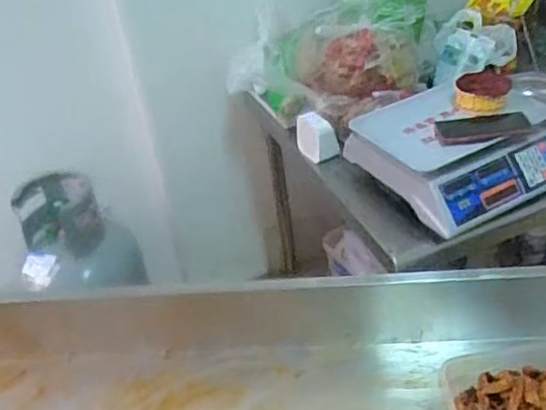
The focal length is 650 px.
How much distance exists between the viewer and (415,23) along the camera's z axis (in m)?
1.275

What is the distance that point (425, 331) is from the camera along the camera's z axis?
3.624 feet

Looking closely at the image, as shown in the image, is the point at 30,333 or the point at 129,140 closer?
the point at 30,333

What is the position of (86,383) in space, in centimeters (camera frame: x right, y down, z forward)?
(-30.9, 29.6, 110.3)

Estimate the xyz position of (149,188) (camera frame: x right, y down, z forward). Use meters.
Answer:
(-0.298, -0.041, 1.606)

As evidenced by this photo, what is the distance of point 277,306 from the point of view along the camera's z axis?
1240mm

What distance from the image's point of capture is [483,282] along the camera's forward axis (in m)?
1.147

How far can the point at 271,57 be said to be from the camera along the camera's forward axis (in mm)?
1255

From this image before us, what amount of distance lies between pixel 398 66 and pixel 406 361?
526 mm

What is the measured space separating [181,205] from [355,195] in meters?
0.626

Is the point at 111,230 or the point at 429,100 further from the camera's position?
the point at 111,230

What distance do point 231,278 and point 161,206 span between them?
0.942ft

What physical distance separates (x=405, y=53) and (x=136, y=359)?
72.4 centimetres

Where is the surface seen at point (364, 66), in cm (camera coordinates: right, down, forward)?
(16.4, -24.9, 116.0)

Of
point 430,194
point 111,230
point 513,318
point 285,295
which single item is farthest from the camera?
point 111,230

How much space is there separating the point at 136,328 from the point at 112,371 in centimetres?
9.8

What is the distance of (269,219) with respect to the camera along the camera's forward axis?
66.19 inches

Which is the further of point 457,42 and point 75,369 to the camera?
point 457,42

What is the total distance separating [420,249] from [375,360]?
0.205m

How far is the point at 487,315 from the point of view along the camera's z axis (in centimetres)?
113.0

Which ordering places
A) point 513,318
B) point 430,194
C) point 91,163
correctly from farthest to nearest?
point 91,163, point 513,318, point 430,194

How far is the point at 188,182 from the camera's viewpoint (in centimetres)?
159.8

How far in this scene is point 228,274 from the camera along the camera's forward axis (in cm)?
176.9
